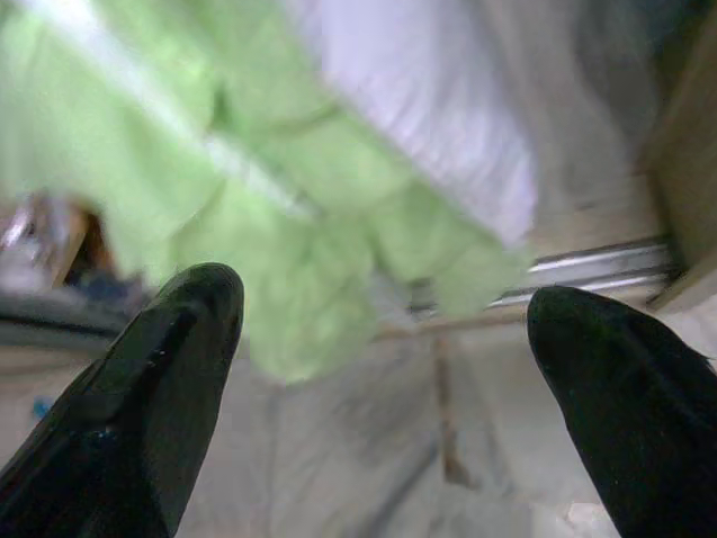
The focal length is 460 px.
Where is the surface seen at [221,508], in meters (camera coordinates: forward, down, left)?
(0.809, 0.420, 0.241)

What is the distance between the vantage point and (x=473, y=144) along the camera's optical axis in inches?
11.37

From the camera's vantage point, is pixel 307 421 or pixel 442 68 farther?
pixel 307 421

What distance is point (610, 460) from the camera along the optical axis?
0.244 ft

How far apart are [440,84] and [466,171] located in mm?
65

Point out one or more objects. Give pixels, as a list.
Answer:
- light green cloth (280, 224)

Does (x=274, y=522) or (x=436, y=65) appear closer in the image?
(x=436, y=65)

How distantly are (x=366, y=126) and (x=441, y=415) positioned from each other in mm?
570

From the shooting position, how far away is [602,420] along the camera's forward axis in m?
0.076

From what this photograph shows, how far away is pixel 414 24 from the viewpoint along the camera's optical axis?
8.97 inches

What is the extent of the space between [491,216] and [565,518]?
1.642 ft

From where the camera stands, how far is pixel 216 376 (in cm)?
8.8

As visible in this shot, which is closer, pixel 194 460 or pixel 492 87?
pixel 194 460

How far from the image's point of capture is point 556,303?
0.093m

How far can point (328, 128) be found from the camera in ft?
0.915

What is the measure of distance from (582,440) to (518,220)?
294mm

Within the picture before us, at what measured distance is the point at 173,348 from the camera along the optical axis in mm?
67

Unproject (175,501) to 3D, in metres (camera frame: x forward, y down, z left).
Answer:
(0.070, 0.035, 0.028)
